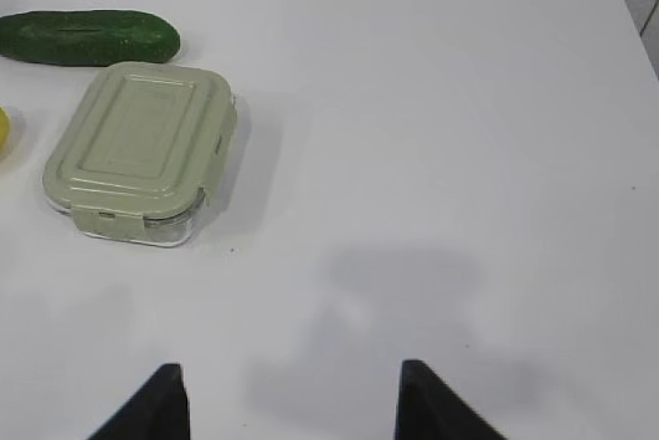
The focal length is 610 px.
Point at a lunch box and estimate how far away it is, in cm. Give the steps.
Pixel: (143, 149)
Edge pixels: (65, 131), (223, 172)
Apparent span = √((223 − 65)² + (172 − 131)²) = 163 px
Actual span ≈ 10.8 cm
Depth = focal length × actual span / apparent span = 610 × 10.8 / 163 = 40.4 cm
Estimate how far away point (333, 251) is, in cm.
42.4
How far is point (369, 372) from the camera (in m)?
0.371
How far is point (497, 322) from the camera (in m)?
0.392
